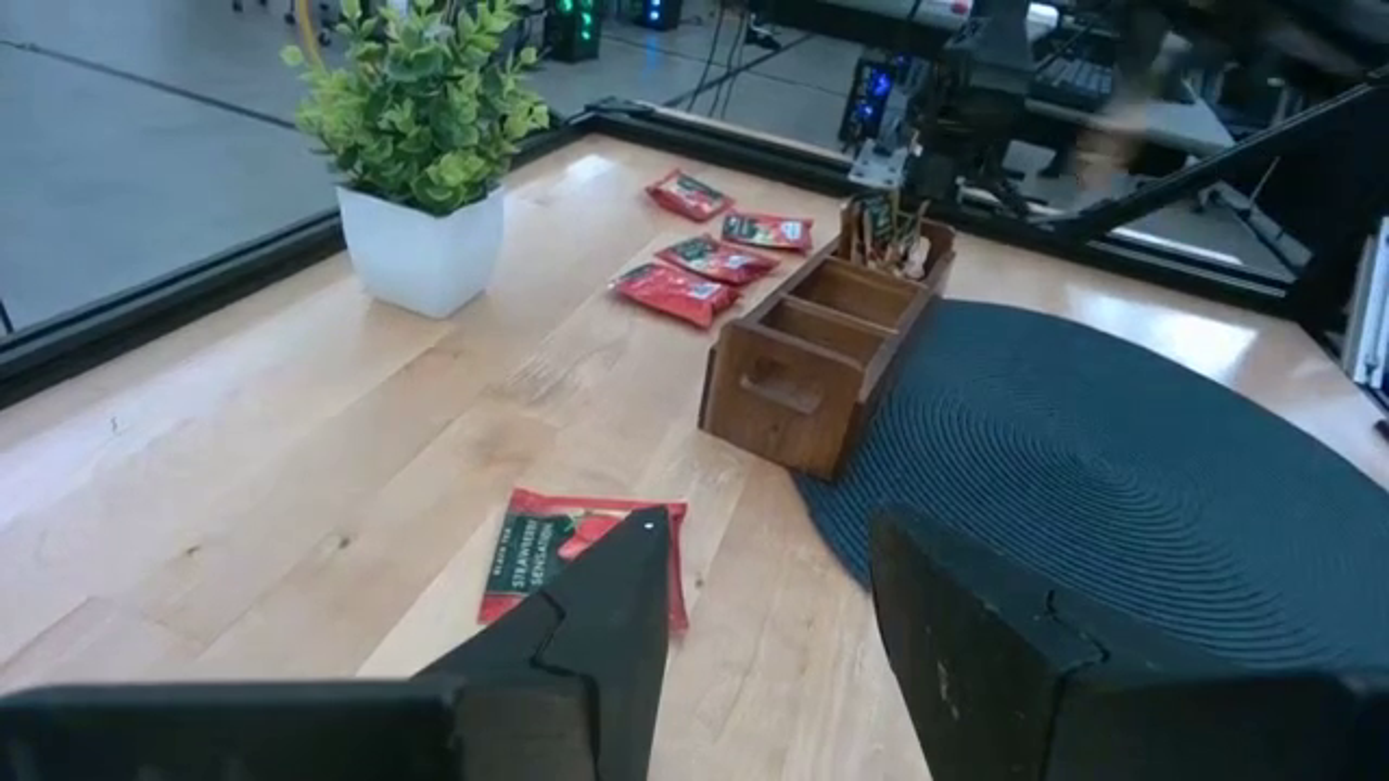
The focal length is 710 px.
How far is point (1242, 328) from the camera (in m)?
0.618
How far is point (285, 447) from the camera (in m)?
0.311
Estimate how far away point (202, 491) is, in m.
0.285
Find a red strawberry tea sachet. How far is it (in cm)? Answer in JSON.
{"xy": [769, 231], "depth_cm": 60.2}
